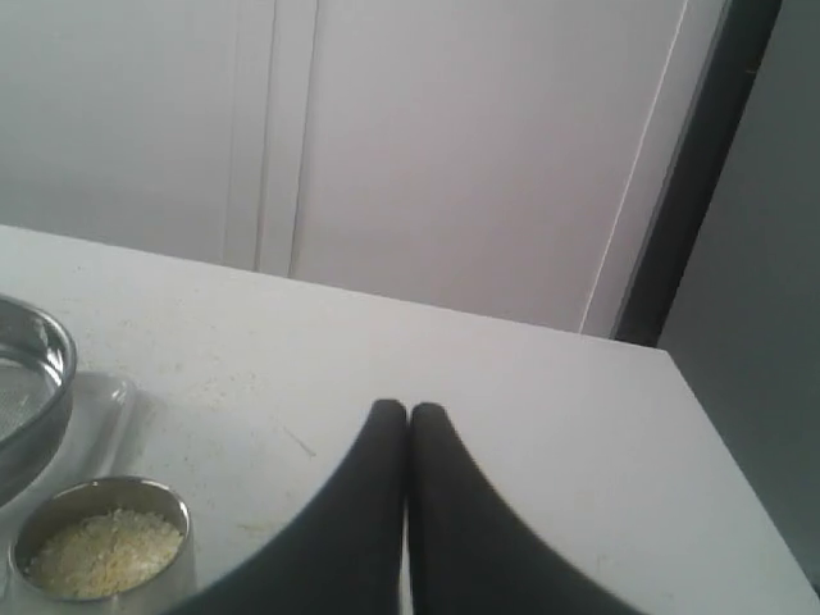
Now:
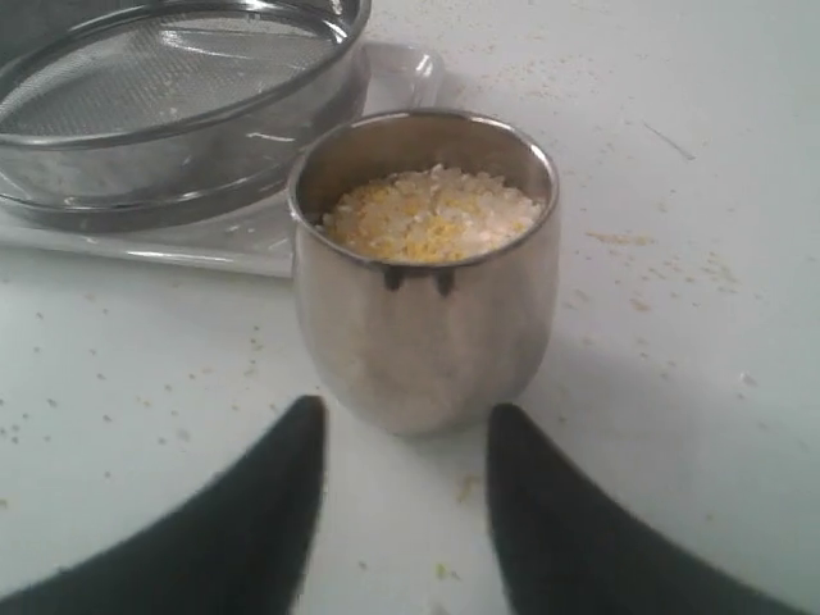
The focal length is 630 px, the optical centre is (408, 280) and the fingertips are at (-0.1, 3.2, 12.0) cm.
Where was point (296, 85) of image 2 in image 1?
[7, 443]
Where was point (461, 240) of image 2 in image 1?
[129, 570]
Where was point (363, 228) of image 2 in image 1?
[61, 567]
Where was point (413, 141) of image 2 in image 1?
[100, 494]
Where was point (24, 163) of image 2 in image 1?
out of view
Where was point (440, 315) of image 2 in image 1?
out of view
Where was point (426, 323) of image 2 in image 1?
out of view
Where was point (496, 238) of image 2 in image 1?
[151, 566]
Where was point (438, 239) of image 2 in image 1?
[114, 571]
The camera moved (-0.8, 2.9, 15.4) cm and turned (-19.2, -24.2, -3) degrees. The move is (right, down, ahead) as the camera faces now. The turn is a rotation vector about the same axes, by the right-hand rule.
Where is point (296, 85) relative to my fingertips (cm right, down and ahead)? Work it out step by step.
Same point in image 1: (7, 443)
Lens distortion: small
Without the rotation = (7, 443) rotated by (19.2, 24.2, 3) degrees = (321, 206)
Shift in y = 206 - 85 = 121 px
Pixels from centre = 206 - 280 = -74 px
Depth = (focal length * move down - pixels from centre * move ahead) / shift = (630 * 2.9 - (-74) * 15.4) / 121 = (1827 - (-1139.6)) / 121 = 2966.6 / 121 = 24.5 cm
Right of the camera = (x - centre x) * depth / focal length = (296 - 408) * 24.5 / 630 = -4.4 cm
Down from the camera = (y - centre y) * depth / focal length = (85 - 280) * 24.5 / 630 = -7.6 cm
Offset = (right, down, depth) - fingertips = (-4.4, -7.6, 24.5) - (-0.1, 3.2, 12.0) = (-4.3, -10.8, 12.5) cm
Would the fingertips close on that exact spot? no
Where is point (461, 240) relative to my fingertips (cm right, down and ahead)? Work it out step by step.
Same point in image 1: (129, 570)
Lens distortion: small
Without the rotation = (129, 570) rotated by (19.2, 24.2, 3) degrees = (416, 319)
Shift in y = 319 - 240 = 79 px
Pixels from centre = 319 - 280 = 39 px
Depth = (focal length * move down - pixels from centre * move ahead) / shift = (630 * 2.9 - 39 * 15.4) / 79 = (1827 - 600.6) / 79 = 1226.4 / 79 = 15.5 cm
Right of the camera = (x - centre x) * depth / focal length = (461 - 408) * 15.5 / 630 = 1.3 cm
Down from the camera = (y - centre y) * depth / focal length = (240 - 280) * 15.5 / 630 = -1.0 cm
Offset = (right, down, depth) - fingertips = (1.3, -1.0, 15.5) - (-0.1, 3.2, 12.0) = (1.4, -4.2, 3.5) cm
Would the fingertips close on that exact spot? no
